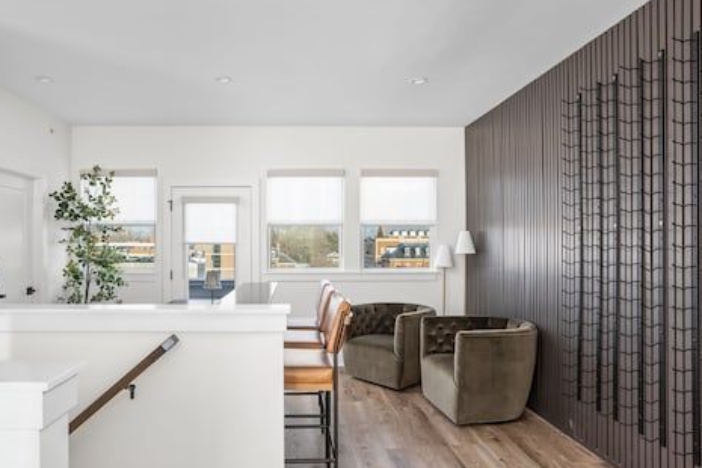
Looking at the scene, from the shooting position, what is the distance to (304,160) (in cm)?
543

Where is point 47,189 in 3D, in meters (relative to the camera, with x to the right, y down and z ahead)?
(-2.94, -0.43, 4.69)

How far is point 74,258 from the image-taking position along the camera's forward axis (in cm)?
516

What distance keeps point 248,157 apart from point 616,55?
137 inches

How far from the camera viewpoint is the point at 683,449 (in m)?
2.60

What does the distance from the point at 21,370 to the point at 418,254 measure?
4.79m

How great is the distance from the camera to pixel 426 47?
3.38 m

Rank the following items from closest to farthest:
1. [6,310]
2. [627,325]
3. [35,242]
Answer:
[6,310], [627,325], [35,242]

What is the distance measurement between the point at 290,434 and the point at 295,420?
0.29 meters

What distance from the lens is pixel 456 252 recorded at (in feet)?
17.2

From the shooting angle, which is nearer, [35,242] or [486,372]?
[486,372]

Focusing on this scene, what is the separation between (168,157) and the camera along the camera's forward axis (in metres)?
5.29

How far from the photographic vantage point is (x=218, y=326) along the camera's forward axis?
6.94 feet

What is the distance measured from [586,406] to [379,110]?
298 centimetres

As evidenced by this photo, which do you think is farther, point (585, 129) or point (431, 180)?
point (431, 180)

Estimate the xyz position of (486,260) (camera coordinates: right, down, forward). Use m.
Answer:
(1.31, 0.26, 5.09)

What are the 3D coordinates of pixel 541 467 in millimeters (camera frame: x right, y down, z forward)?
(1118, 1384, 3109)

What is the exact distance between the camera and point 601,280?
327cm

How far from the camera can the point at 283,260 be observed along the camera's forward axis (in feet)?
18.0

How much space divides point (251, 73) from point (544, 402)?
10.9 feet

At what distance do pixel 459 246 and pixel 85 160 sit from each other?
4.01 metres

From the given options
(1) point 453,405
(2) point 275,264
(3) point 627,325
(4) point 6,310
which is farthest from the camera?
(2) point 275,264

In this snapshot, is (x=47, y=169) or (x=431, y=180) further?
(x=431, y=180)
